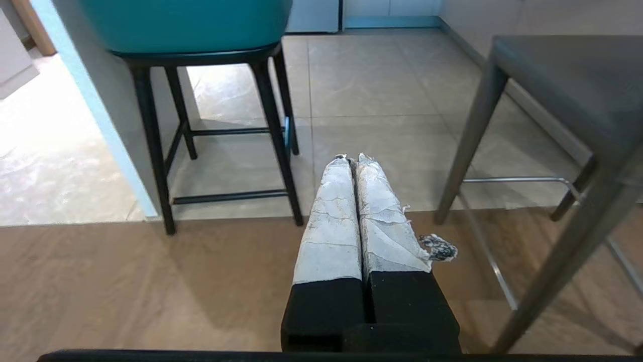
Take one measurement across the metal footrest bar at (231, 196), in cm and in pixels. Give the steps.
Actual size ≈ 32.0 cm
Edges: (172, 201), (287, 192)
Size in the image = √((287 − 172)² + (201 − 192)²) = 115 px
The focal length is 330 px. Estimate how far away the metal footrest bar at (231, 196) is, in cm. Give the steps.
Distance from the camera = focal length × actual size ÷ size in the image = 330 × 32.0 ÷ 115 = 91.8 cm
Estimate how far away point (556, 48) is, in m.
0.601
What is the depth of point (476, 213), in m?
1.049
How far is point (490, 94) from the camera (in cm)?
70.8
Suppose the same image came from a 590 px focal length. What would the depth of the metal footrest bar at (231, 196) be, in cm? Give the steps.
Distance from the camera = focal length × actual size ÷ size in the image = 590 × 32.0 ÷ 115 = 164.2 cm
